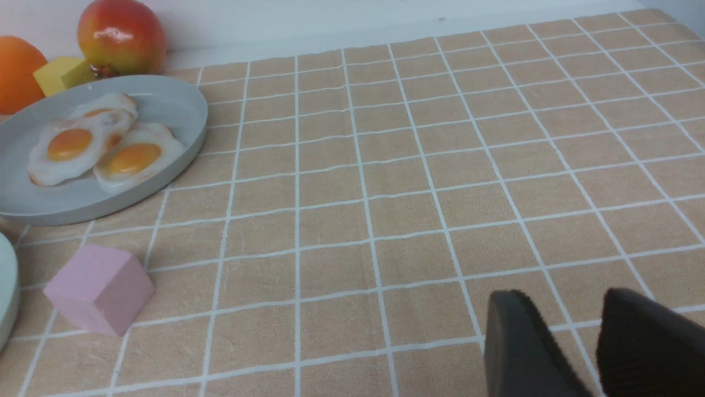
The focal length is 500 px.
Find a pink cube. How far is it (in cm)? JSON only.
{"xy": [98, 289], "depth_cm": 26.3}
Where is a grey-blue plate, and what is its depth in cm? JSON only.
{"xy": [170, 104], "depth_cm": 45.1}
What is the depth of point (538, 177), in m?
0.35
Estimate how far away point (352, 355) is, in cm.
26.0
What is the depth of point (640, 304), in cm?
10.0
